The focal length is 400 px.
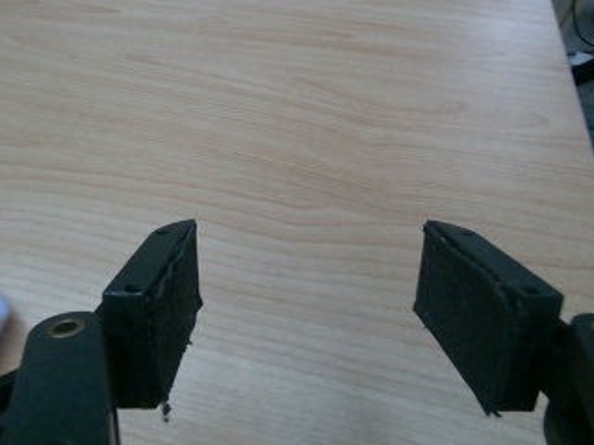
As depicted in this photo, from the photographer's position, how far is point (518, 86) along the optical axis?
24.1 centimetres

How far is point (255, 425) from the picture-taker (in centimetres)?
12.9

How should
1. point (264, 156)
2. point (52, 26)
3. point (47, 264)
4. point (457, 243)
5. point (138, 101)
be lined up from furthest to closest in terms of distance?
point (52, 26)
point (138, 101)
point (264, 156)
point (47, 264)
point (457, 243)

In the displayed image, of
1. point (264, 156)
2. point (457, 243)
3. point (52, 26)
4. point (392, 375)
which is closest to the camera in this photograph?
point (457, 243)

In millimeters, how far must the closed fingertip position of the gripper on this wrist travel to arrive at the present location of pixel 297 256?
55

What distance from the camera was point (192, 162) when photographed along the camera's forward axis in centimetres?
19.8

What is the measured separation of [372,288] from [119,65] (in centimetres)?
20.8

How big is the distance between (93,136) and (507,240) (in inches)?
8.17

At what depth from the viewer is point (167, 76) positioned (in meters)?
0.24

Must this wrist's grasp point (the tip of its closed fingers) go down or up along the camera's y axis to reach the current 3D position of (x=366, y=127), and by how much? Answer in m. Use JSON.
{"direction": "up", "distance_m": 0.059}

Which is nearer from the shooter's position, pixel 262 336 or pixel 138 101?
pixel 262 336

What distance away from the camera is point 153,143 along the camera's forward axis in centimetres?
20.6

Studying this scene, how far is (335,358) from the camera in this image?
14.3 cm

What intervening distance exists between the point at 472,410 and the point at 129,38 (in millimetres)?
287

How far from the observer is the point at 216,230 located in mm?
174

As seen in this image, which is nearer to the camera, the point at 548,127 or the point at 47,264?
the point at 47,264

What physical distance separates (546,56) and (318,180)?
0.18 meters

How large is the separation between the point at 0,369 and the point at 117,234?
0.07 metres

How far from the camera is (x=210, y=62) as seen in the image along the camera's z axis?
0.25 metres

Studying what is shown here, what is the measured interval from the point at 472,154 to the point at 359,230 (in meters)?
0.08

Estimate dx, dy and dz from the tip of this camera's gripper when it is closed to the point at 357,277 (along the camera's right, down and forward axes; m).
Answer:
(0.022, 0.013, 0.050)

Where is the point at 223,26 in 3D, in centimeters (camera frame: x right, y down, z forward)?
(-5.1, -13.6, 27.6)

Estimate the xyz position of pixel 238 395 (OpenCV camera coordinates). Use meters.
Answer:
(-0.020, 0.058, 0.134)

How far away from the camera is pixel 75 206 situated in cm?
18.0

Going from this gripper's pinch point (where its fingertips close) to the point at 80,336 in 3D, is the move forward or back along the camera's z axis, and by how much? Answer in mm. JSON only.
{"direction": "back", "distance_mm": 50}

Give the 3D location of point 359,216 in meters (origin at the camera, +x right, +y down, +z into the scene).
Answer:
(0.027, -0.003, 0.181)

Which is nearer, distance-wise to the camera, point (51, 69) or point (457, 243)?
point (457, 243)
